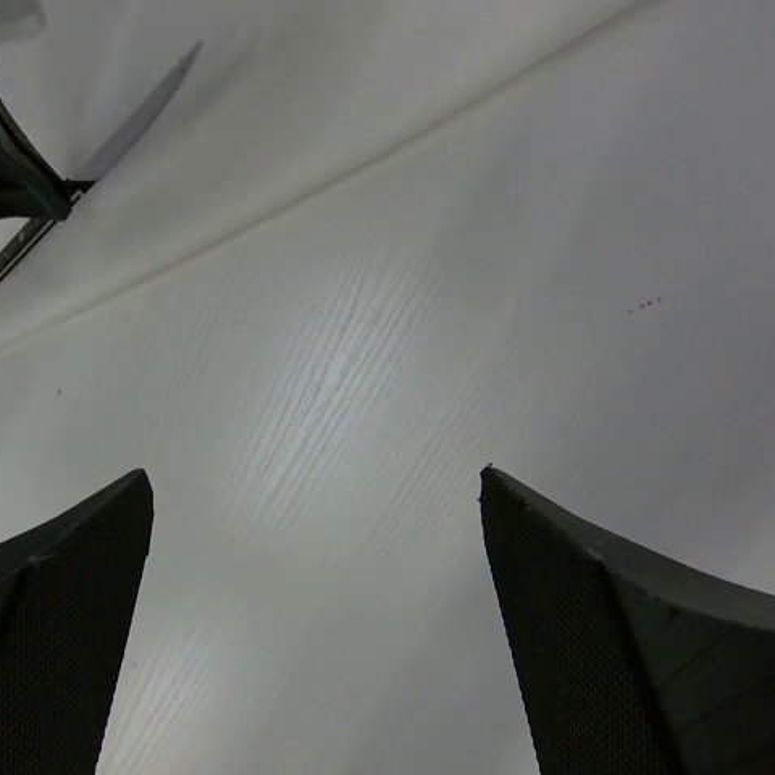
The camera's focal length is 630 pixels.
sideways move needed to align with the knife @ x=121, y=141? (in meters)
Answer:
Maybe 0.118 m left.
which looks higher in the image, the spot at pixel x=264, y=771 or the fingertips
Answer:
In the image, the fingertips appear higher than the spot at pixel x=264, y=771.
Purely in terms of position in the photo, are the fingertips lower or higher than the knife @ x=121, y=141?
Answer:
In the photo, the fingertips appear lower than the knife @ x=121, y=141.
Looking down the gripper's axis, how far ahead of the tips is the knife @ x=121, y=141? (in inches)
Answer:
Around 11.1 in forward.
